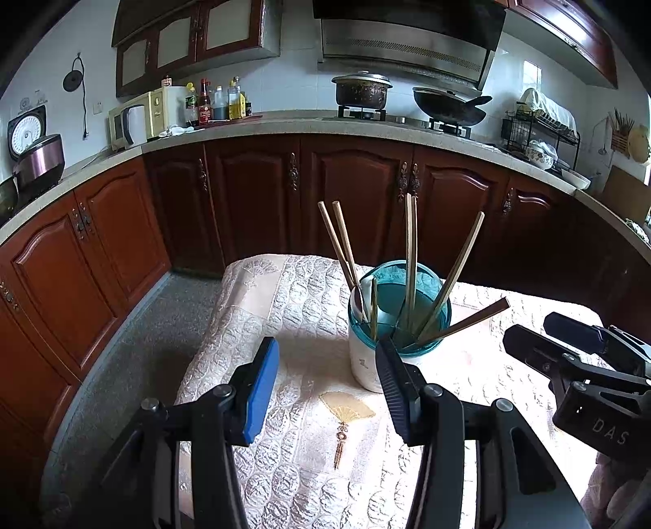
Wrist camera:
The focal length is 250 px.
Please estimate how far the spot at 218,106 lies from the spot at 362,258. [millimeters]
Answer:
1061 millimeters.
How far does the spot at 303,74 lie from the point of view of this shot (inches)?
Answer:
40.0 inches.
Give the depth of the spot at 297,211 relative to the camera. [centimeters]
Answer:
95.8 centimeters.
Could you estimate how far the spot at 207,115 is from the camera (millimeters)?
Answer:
970 millimeters.
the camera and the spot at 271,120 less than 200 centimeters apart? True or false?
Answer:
True.
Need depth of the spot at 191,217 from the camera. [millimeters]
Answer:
1037 millimeters.
